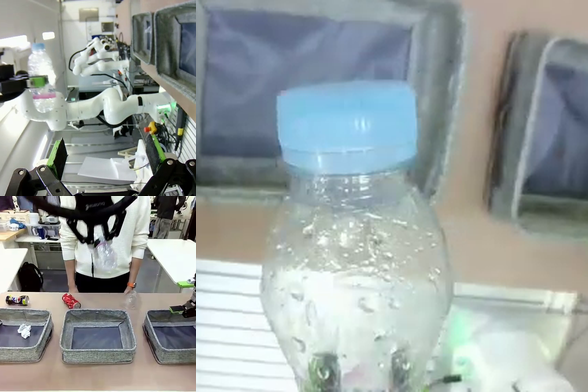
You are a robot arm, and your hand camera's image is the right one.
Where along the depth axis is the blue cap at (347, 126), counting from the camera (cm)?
9.4 cm
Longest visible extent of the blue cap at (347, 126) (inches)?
1.2 in
